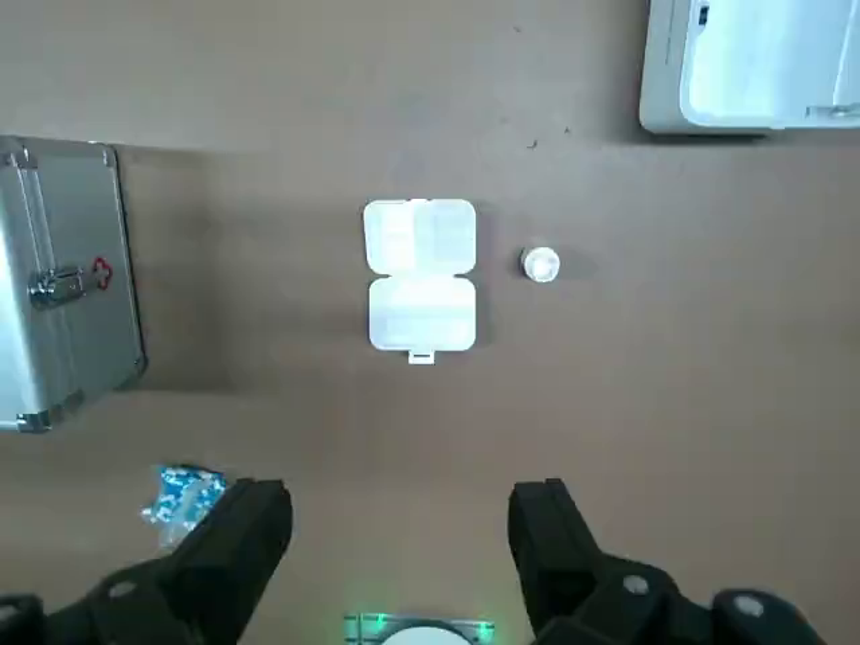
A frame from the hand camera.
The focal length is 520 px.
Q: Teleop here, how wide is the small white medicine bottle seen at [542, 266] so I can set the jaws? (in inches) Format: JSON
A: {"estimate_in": 1.5}
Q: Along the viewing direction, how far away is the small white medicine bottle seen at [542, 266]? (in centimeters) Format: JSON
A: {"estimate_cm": 48.4}
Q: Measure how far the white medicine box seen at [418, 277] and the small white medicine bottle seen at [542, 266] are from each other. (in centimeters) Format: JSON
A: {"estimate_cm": 12.6}
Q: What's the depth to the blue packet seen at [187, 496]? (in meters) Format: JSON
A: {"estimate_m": 0.608}
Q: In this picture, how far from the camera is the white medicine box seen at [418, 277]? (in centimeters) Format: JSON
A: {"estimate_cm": 53.3}
